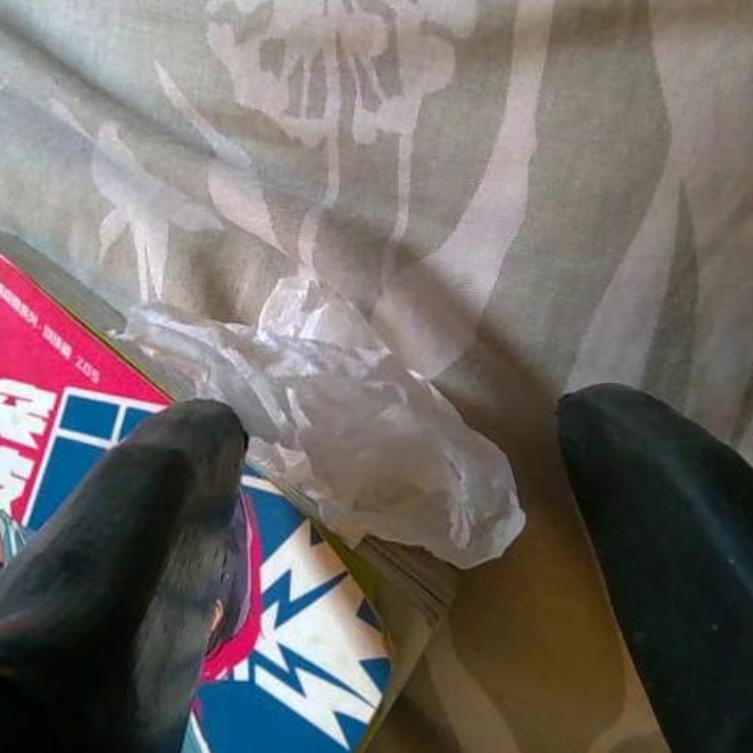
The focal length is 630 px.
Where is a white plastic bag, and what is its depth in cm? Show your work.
Pixel: (347, 424)
Edges: (274, 476), (391, 355)
Size in the image = √((391 − 274)² + (476 − 355)²) = 168 px
True size ≈ 3.0 cm
Distance = focal length × true size / size in the image = 630 × 3.0 / 168 = 11.2 cm
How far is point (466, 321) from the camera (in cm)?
11.4
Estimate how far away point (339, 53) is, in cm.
11.8
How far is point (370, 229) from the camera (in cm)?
11.9
